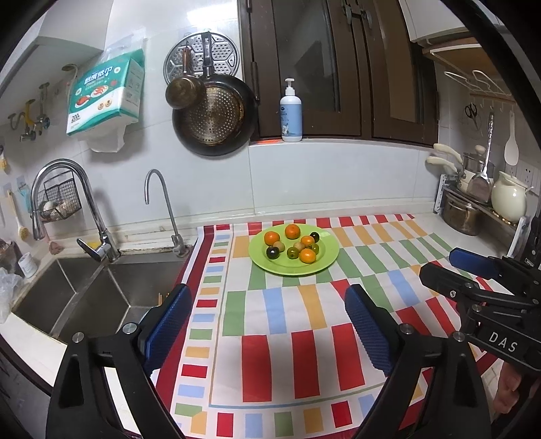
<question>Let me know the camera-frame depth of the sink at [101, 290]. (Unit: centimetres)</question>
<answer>Its depth is about 44.5 cm.</answer>
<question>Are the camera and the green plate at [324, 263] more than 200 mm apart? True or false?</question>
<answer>true</answer>
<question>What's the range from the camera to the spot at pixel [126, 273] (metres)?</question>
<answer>The depth is 0.490 m.</answer>
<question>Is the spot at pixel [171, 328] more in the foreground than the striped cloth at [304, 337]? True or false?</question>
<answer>true</answer>
